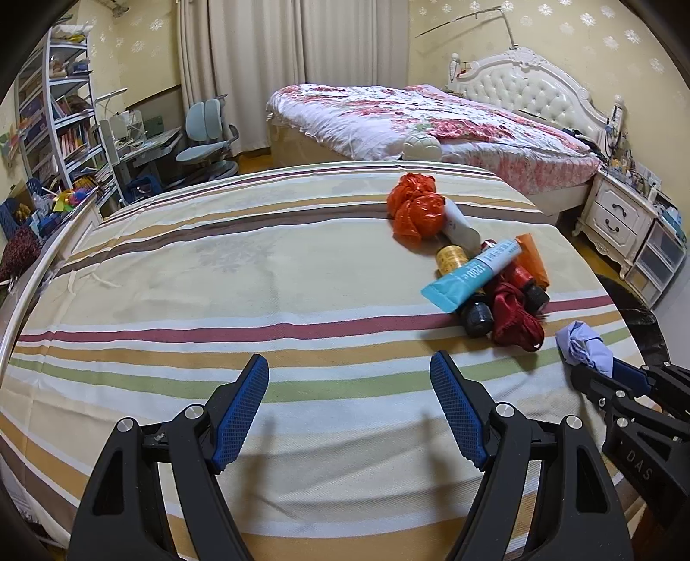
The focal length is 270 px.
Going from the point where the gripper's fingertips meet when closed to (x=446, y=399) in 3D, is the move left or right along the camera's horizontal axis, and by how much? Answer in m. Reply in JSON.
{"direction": "right", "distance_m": 0.039}

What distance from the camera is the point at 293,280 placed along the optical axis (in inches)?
7.72

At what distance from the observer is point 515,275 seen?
6.59 inches

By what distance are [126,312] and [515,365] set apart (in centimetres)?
30.8

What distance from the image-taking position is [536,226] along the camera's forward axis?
0.833 feet

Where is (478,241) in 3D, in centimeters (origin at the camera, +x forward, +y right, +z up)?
(17.2, 9.4, 3.5)

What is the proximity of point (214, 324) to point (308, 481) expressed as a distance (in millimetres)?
121

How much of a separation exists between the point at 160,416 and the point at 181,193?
0.381m

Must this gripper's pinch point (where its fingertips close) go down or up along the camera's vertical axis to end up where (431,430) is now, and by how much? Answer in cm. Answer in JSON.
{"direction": "down", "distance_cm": 3.7}

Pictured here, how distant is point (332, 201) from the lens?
0.935 feet

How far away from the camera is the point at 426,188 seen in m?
0.224

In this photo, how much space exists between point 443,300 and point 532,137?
1136mm

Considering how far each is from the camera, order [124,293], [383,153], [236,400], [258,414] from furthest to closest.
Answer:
[383,153] → [124,293] → [258,414] → [236,400]

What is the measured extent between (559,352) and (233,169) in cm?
239.5

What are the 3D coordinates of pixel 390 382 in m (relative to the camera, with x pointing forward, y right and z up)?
(0.137, 0.023, -0.051)

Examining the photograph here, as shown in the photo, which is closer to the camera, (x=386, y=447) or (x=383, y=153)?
(x=386, y=447)

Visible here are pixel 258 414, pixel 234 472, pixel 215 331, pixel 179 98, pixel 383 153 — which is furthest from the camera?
pixel 179 98

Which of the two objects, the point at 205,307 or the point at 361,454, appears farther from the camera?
the point at 205,307

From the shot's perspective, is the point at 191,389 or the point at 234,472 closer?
the point at 234,472

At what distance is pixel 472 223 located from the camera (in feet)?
0.817

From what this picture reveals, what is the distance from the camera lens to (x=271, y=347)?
6.12 inches

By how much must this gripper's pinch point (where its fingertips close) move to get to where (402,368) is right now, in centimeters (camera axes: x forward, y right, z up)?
(1.2, 3.0, -0.9)

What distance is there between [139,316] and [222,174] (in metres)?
2.186

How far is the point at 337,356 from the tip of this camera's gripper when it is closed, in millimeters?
21

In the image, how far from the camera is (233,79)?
172.3 centimetres

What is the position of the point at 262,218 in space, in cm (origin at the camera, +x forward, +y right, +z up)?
(26.8, -9.3, 7.8)

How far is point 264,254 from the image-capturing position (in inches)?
8.72
